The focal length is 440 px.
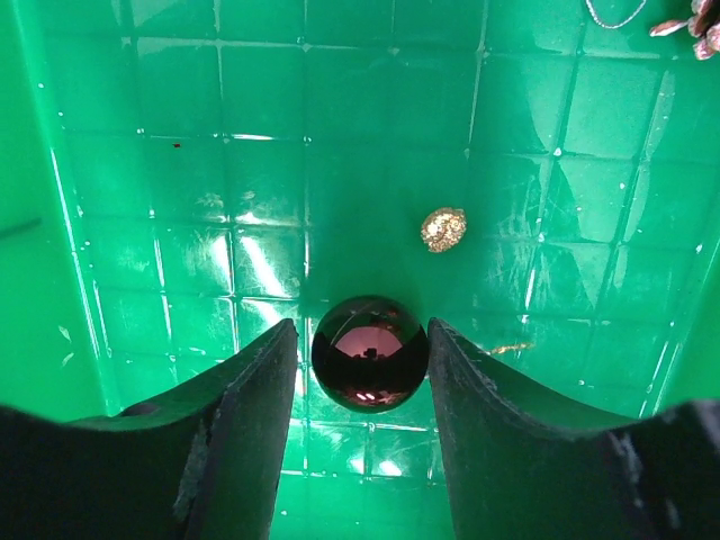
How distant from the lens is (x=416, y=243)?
14.6cm

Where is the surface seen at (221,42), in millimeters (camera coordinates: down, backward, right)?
(-67, -126, -41)

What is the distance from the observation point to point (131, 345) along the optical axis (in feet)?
0.550

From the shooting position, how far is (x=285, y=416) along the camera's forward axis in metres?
0.125

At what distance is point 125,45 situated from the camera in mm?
128

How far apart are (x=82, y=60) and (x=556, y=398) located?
15.6 cm

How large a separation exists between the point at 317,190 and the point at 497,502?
0.332 feet

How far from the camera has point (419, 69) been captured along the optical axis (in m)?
0.126

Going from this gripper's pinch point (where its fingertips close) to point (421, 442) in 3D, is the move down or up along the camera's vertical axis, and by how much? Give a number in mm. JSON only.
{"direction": "down", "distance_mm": 48}

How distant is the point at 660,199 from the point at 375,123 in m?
0.092

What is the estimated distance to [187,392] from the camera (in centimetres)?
8.6

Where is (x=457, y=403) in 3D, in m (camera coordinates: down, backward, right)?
(0.030, -0.102, 0.021)

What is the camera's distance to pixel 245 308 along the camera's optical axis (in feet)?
0.520

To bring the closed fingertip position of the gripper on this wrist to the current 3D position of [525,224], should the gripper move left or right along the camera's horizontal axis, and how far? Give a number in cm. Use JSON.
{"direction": "right", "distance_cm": 5.4}

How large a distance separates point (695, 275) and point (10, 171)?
0.709ft

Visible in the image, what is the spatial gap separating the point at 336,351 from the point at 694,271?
120mm

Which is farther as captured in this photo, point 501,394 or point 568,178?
point 568,178

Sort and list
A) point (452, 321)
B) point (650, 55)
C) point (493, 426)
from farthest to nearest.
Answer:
point (452, 321), point (650, 55), point (493, 426)

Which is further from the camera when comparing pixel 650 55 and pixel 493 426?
pixel 650 55

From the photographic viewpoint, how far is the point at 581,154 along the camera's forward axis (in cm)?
13.2

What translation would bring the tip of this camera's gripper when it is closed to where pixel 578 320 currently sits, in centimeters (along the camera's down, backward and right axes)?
(-0.4, -0.4, 7.7)

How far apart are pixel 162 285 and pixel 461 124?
11.5 centimetres

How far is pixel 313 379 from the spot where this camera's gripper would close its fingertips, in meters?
0.034

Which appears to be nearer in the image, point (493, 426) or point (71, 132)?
point (493, 426)

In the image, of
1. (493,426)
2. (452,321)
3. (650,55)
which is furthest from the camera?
(452,321)

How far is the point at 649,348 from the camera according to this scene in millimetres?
156

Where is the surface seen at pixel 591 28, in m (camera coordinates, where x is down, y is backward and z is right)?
(-0.068, -0.120, 0.062)
